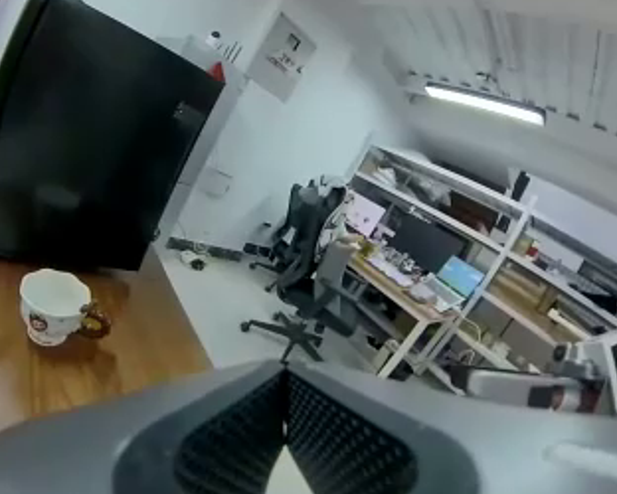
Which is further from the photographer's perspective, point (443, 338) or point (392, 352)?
point (443, 338)

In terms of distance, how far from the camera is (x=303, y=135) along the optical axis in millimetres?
2711

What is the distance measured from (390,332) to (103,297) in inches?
109.04

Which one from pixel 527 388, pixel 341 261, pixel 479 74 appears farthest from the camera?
pixel 479 74

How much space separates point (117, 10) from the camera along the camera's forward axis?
1.319 meters

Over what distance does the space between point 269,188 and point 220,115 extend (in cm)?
109.4

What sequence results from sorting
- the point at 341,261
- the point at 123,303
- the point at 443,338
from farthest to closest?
1. the point at 443,338
2. the point at 341,261
3. the point at 123,303

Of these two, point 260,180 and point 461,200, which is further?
point 461,200

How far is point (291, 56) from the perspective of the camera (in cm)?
214.3

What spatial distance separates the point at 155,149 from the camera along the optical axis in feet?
1.625

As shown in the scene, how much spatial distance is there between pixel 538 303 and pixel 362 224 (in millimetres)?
1830

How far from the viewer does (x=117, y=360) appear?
0.421 m

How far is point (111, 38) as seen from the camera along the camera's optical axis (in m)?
0.341

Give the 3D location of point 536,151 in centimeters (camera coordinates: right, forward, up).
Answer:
(269.2, 298.5, 105.0)

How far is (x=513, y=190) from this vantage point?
14.401 feet

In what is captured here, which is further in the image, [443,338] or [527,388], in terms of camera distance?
[443,338]

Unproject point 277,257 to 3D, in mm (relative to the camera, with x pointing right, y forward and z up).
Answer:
(-311, 3053, -114)

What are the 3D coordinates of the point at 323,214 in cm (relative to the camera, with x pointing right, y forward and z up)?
(9.1, 178.8, 19.5)

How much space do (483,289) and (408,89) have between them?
2554 millimetres

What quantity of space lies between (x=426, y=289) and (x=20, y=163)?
2.378 m

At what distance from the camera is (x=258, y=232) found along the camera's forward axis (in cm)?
296.9

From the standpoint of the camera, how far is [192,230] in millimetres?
2368

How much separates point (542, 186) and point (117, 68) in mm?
5350
